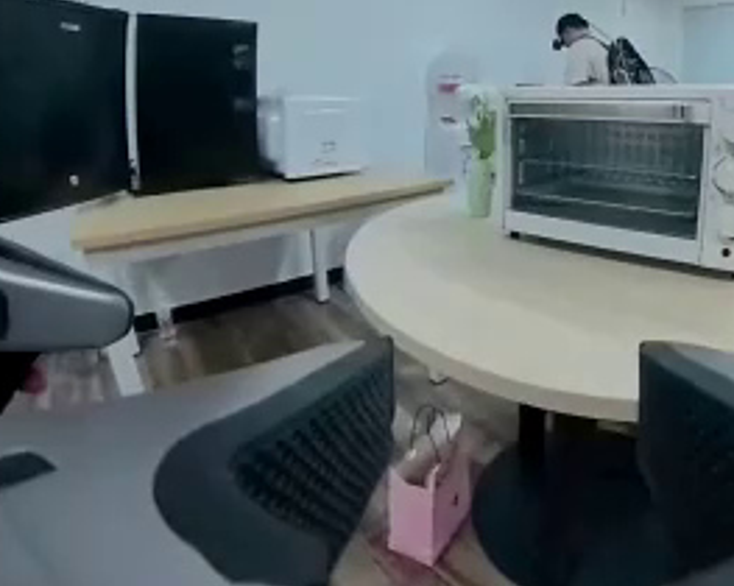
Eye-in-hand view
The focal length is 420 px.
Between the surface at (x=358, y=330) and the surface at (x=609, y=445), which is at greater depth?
the surface at (x=358, y=330)
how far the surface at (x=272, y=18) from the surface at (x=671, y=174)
about 2.31 meters
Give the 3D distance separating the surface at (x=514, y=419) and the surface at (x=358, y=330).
about 1.02 meters
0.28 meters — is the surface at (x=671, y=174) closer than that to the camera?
no
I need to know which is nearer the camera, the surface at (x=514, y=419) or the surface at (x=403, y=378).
the surface at (x=514, y=419)
